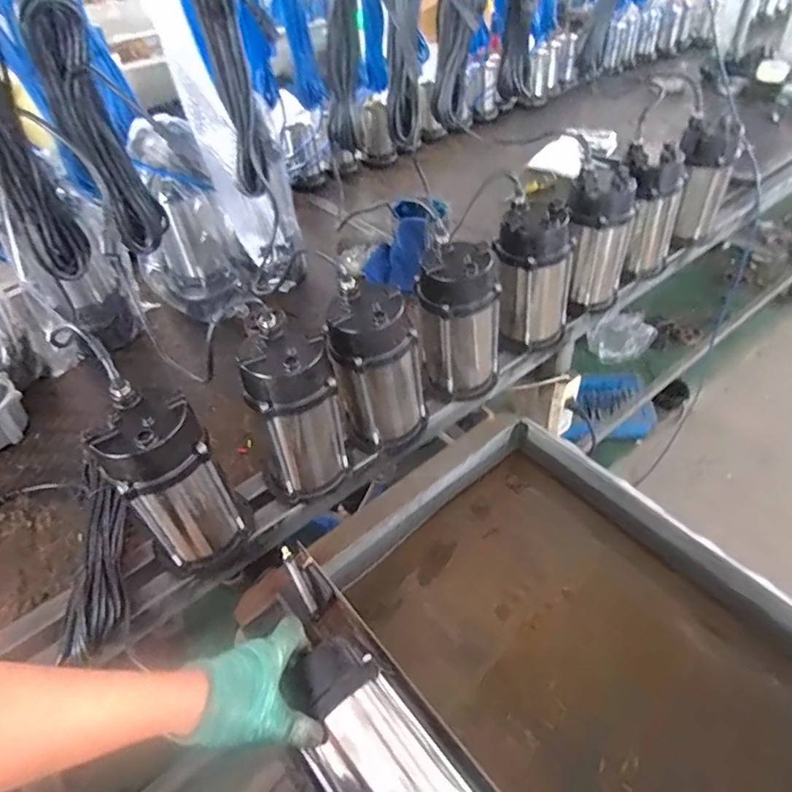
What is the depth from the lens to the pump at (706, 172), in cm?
121.8
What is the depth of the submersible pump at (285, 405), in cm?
77.3
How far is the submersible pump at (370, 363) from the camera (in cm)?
82.5
